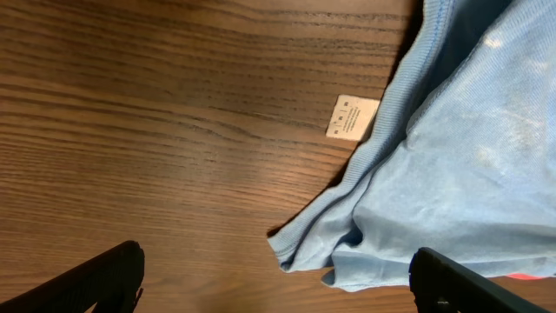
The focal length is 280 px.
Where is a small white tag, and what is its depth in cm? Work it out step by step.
Position in the image: (356, 109)
Endpoints: (345, 139), (359, 97)
Size in the image = √((359 - 345)² + (139 - 97)²) = 44 px
True size ≈ 2.5 cm
Depth = focal length × true size / size in the image = 280 × 2.5 / 44 = 15.9 cm
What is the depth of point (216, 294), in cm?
25.7
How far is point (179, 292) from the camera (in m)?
0.25
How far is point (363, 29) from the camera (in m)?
0.13
